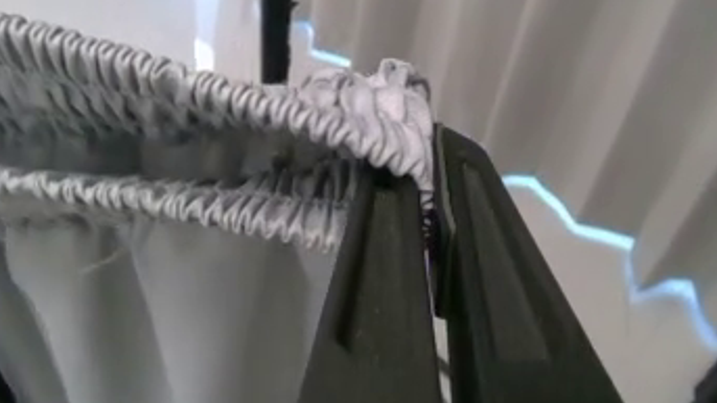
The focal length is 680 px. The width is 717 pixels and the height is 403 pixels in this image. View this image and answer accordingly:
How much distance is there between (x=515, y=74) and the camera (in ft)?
4.568

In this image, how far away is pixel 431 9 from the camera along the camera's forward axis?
1519mm

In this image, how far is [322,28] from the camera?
180.5 cm

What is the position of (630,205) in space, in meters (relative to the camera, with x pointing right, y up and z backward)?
(0.567, -0.008, -1.410)

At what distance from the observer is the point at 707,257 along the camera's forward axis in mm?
1311

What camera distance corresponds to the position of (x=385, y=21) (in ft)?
5.251

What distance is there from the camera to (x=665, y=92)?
1221 mm

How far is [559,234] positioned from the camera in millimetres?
1498

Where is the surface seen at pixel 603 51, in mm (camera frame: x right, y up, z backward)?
(468, 288, -1279)

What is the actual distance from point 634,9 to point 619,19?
36 mm

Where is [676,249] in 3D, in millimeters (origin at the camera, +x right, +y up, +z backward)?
(620, -94, -1319)

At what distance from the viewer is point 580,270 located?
1.437 metres

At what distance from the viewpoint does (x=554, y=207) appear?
1541mm
